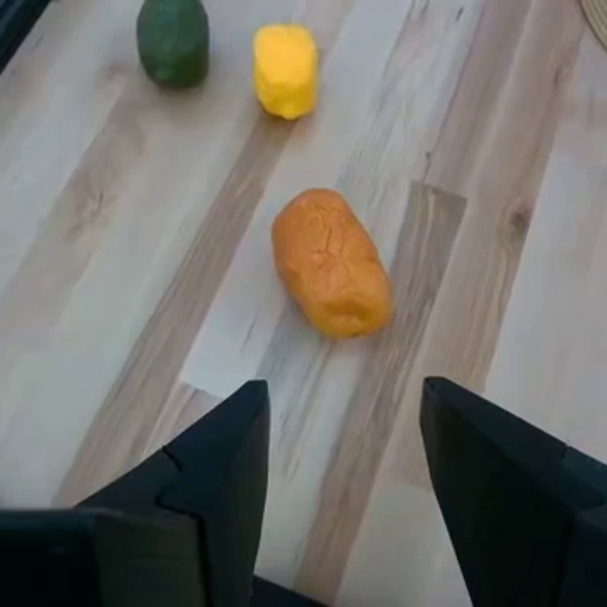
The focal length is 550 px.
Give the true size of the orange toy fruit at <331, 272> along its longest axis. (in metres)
Probably 0.089 meters.
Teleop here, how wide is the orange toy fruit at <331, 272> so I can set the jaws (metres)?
0.055 meters wide.
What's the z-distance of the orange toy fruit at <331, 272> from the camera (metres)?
0.301 meters, roughly.
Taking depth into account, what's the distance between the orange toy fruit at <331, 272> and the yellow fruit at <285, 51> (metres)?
Around 0.164 meters.
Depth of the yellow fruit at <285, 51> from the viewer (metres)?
0.360 meters, roughly.
